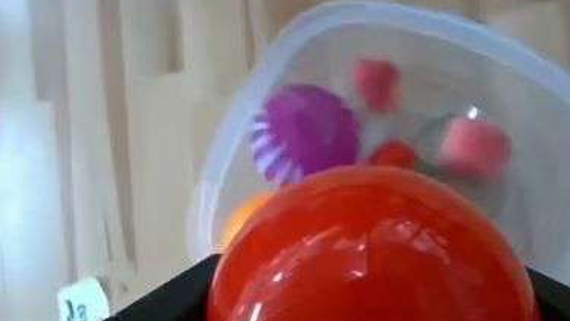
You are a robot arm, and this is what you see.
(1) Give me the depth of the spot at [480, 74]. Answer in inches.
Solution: 9.6in
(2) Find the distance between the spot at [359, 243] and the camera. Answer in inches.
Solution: 2.8in
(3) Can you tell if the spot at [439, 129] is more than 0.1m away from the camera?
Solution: yes
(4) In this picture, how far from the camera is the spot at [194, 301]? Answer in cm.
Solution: 8.0cm
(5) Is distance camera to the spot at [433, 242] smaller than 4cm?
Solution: no
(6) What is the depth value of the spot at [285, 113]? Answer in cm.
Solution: 22.9cm
